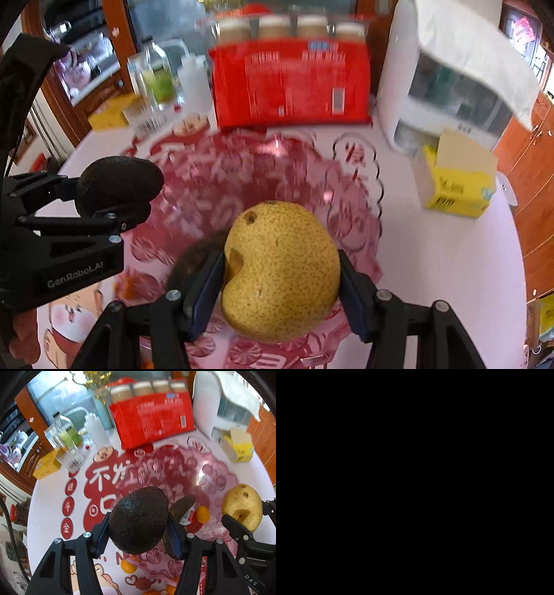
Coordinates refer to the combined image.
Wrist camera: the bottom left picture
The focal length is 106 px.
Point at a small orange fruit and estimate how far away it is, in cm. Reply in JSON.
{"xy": [202, 514], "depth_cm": 18.0}
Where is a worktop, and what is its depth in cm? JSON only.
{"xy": [51, 491], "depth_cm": 30.5}
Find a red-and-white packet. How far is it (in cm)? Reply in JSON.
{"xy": [188, 517], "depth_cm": 20.6}
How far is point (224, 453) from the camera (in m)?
0.271
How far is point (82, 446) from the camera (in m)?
0.377
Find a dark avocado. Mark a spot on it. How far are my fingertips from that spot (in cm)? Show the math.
Where the fingertips would meet: pixel (137, 515), depth ≈ 13.1 cm
Dark avocado: pixel (139, 520), depth ≈ 8.3 cm
Ahead = object depth - fingertip depth = 8.3 - 13.1 = -4.8 cm
Right of the fingertips ≈ 0.2 cm
Down from the fingertips ≈ -0.8 cm
Distance = √(ahead² + right² + down²) = √((-4.8)² + 0.2² + (-0.8)²) = 4.9 cm
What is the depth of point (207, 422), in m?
0.259
